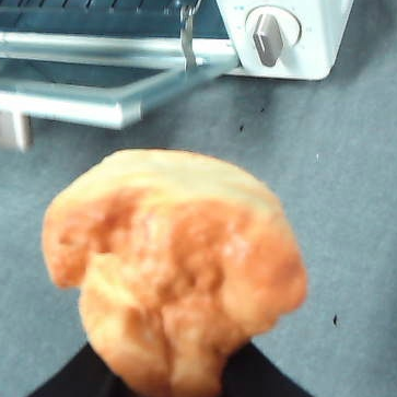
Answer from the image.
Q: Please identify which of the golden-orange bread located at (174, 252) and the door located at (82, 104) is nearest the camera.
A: golden-orange bread
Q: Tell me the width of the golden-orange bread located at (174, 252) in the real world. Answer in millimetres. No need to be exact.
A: 43
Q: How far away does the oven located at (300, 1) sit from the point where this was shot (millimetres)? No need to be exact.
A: 296
